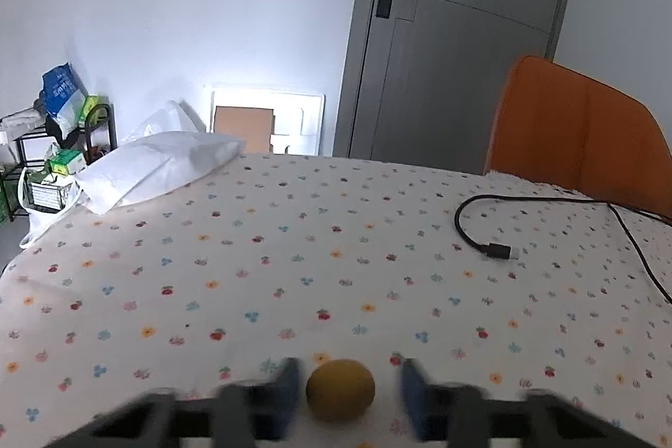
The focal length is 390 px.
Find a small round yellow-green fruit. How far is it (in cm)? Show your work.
Pixel: (340, 387)
Edges: (340, 359), (340, 422)
Size in the image = 422 − 359 = 63 px
True size ≈ 2.6 cm
Distance = focal length × true size ÷ size in the image = 390 × 2.6 ÷ 63 = 16.1 cm
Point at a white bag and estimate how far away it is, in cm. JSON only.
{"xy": [147, 168], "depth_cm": 26.2}
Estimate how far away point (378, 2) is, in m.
1.22
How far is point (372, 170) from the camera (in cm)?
37.6
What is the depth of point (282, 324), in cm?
19.9
